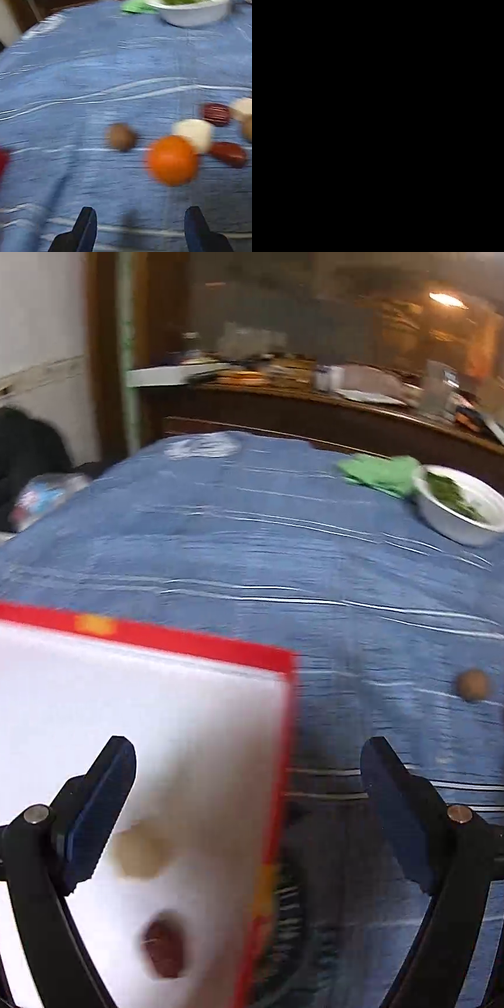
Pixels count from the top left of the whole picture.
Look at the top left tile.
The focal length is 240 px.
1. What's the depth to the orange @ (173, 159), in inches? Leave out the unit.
5.6
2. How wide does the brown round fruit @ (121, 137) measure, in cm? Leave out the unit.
2.4
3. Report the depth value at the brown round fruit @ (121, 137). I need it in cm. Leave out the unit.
18.0
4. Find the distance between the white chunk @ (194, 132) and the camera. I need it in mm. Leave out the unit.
166
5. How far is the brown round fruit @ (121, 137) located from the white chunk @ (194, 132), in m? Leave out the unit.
0.054
